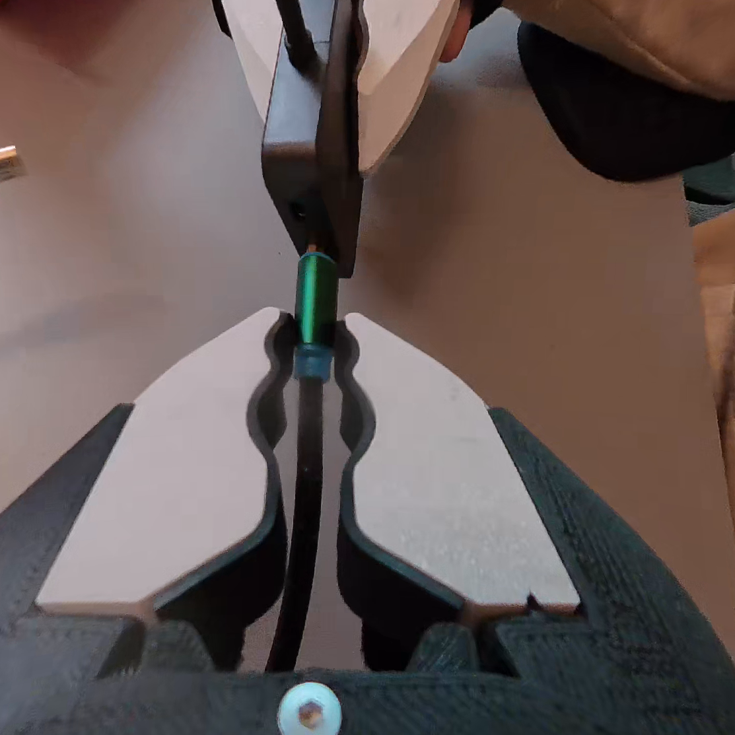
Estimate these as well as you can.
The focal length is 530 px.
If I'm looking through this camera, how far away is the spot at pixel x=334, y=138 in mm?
130
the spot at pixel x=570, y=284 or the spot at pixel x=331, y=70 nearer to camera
spot at pixel x=331, y=70
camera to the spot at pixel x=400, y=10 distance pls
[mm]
143
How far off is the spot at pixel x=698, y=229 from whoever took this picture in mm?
379
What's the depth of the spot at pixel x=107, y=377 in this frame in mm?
196
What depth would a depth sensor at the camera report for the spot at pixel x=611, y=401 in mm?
291
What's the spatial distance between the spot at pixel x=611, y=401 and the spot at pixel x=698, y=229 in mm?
169
